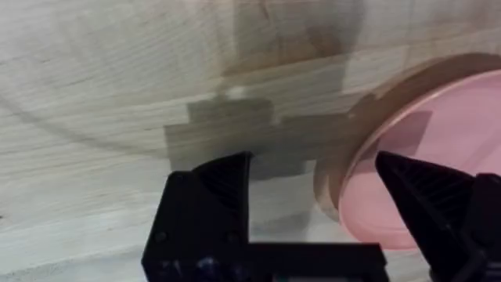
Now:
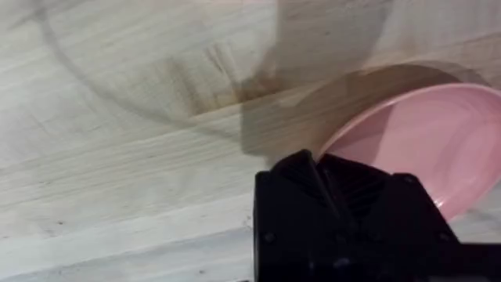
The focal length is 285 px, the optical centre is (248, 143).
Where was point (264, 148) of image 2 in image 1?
[296, 128]
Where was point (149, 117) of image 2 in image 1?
[157, 72]
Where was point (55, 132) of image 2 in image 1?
[9, 82]
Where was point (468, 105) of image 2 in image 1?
out of view
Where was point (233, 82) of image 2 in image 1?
[278, 36]
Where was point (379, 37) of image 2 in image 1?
[454, 2]
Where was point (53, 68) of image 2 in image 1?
out of view
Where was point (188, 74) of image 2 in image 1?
[222, 17]
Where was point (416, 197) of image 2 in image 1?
on the gripper
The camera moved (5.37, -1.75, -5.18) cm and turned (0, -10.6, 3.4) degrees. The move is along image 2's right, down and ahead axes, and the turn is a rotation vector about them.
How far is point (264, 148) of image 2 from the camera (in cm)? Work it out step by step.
Same point in image 1: (296, 128)
Lens distortion: small
Corrected for the turn = (296, 128) rotated by (0, 10.6, -3.4) degrees = (352, 123)
Parallax in x = 352 - 264 = 88 px
Pixels from centre = 352 - 248 = 104 px
Depth = (focal length * move right - pixels from centre * move ahead) / parallax = (285 * 5.37 - 104 * (-5.18)) / 88 = (1530.45 - (-538.72)) / 88 = 2069.17 / 88 = 23.5 cm
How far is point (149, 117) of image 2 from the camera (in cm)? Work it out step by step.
Same point in image 1: (157, 72)
Lens distortion: small
Corrected for the turn = (157, 72) rotated by (0, 10.6, -3.4) degrees = (209, 79)
Parallax in x = 209 - 149 = 60 px
Pixels from centre = 209 - 248 = -39 px
Depth = (focal length * move right - pixels from centre * move ahead) / parallax = (285 * 5.37 - (-39) * (-5.18)) / 60 = (1530.45 - 202.02) / 60 = 1328.43 / 60 = 22.1 cm
